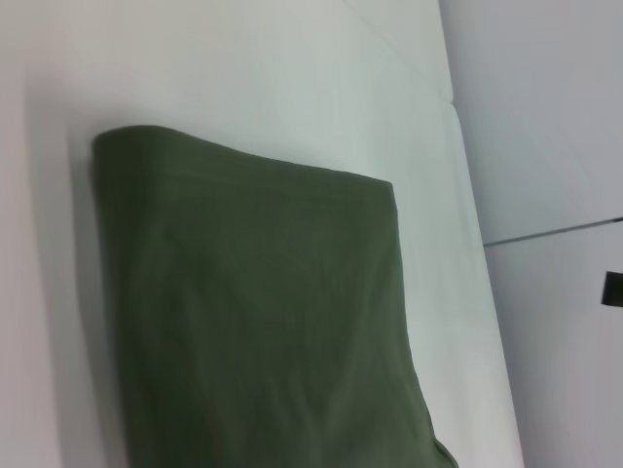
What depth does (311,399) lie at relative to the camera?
0.905ft

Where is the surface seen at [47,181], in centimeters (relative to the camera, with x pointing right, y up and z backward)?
(-9.5, 2.1, -22.1)

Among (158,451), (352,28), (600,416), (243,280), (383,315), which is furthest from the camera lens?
(600,416)

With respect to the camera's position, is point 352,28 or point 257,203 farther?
point 352,28

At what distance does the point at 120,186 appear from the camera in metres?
0.230

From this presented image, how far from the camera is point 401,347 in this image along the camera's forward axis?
38.6 cm

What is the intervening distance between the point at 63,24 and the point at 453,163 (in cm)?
58.0

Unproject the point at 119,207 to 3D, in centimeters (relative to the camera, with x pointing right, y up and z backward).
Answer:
(-7.1, 1.2, -22.8)

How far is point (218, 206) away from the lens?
0.256 metres

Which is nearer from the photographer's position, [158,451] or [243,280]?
[158,451]

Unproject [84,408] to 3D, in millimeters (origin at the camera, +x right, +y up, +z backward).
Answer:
(-79, -61, -215)

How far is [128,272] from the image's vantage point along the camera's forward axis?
0.221m

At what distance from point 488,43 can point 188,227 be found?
0.720 metres

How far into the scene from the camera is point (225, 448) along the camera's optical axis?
224mm

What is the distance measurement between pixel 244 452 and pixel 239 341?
43 millimetres

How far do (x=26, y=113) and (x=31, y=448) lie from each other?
0.386 feet

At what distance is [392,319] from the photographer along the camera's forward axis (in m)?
0.379

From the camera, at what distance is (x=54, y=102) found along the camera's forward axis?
232 millimetres

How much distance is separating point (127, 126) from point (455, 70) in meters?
0.708

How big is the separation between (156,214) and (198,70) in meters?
0.119

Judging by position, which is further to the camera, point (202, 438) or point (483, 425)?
point (483, 425)

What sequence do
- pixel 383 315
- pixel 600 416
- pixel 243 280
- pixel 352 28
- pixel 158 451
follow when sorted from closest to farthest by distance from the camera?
pixel 158 451 → pixel 243 280 → pixel 383 315 → pixel 352 28 → pixel 600 416

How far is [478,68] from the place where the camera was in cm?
84.0
